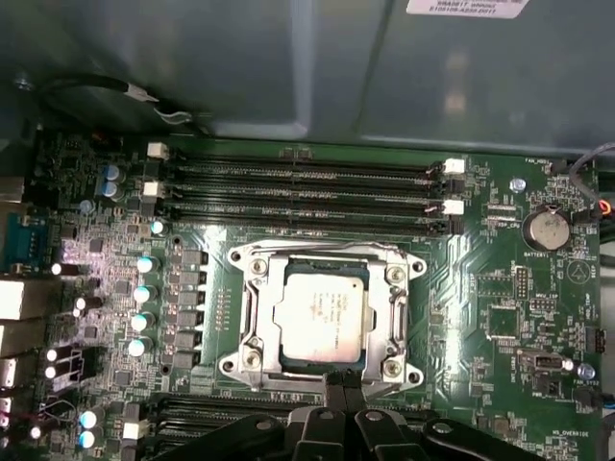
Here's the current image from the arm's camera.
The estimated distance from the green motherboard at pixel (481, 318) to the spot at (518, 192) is 2.7 inches.
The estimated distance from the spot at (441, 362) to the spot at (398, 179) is 3.8 inches.
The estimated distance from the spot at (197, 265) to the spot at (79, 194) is 3.0 inches.
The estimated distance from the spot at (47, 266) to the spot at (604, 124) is 10.9 inches.
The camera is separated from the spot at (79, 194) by 8.0 inches.
